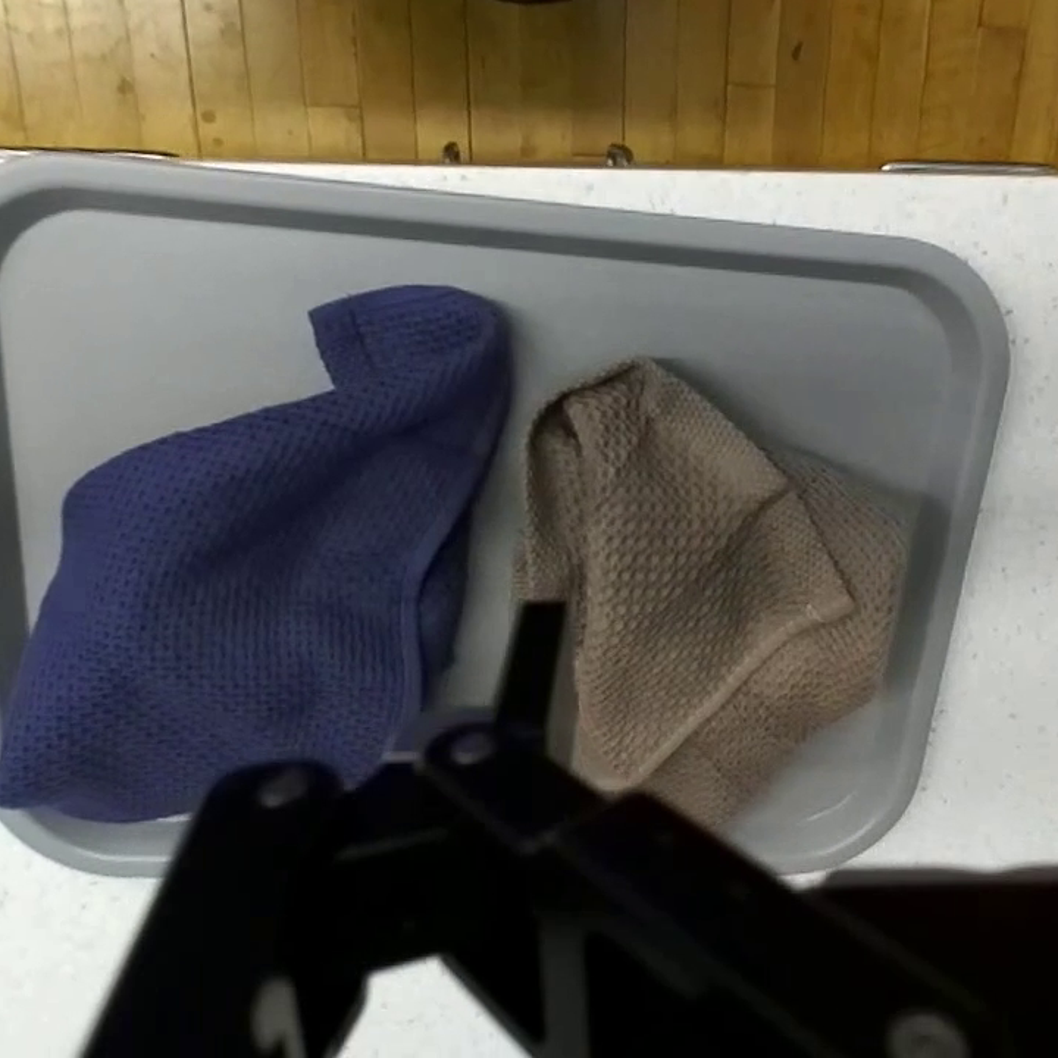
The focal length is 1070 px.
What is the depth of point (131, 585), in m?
0.384
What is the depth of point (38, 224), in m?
0.391
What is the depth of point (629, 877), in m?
0.087
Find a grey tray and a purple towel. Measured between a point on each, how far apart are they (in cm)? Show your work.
Grey tray: pixel (124, 276), depth ≈ 40.1 cm
Purple towel: pixel (247, 619), depth ≈ 40.5 cm
Offset in the image plane ≈ 13.6 cm
Depth offset = 40.5 - 40.1 = 0.4 cm
Straight-line distance = √(offset in the image plane² + depth offset²) = √(13.6² + 0.4²) = 13.6 cm
